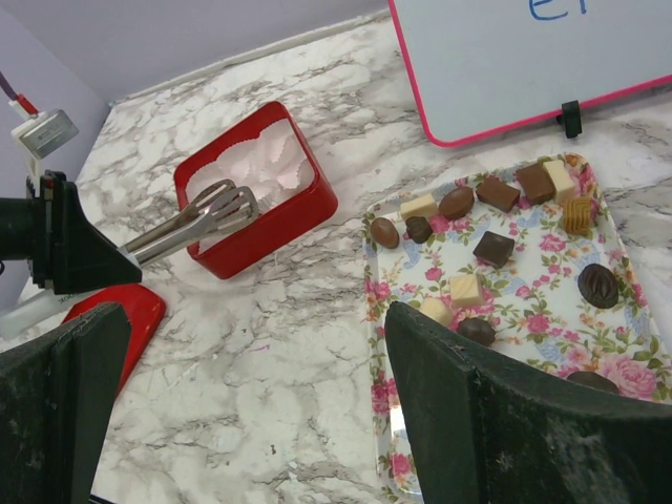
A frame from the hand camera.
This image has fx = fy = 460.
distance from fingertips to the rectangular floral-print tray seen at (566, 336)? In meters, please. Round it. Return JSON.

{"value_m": 0.32}

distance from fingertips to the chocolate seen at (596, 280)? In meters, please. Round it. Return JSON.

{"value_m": 0.34}

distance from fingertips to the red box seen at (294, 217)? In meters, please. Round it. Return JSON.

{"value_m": 0.38}

